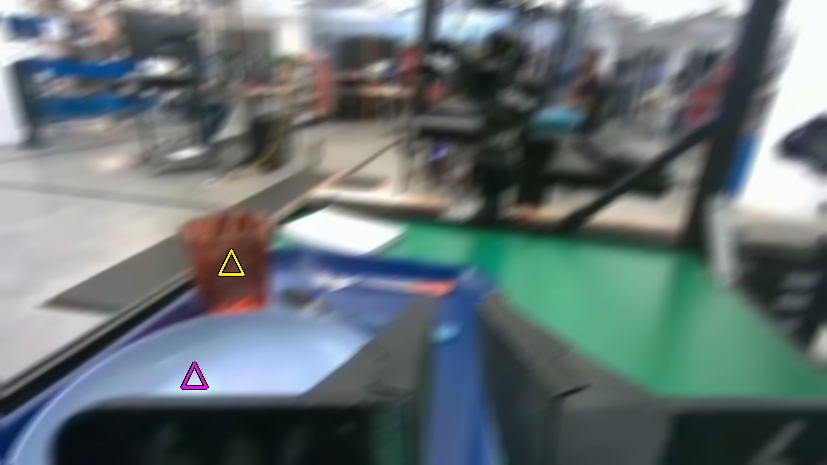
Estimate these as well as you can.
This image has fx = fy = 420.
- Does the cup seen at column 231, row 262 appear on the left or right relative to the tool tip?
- left
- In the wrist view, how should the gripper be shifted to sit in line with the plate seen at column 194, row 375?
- left by 21.7 centimetres and down by 19.6 centimetres
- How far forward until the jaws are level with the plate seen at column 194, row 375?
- 21.9 centimetres
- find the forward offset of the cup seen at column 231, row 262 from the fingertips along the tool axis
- 30.7 centimetres
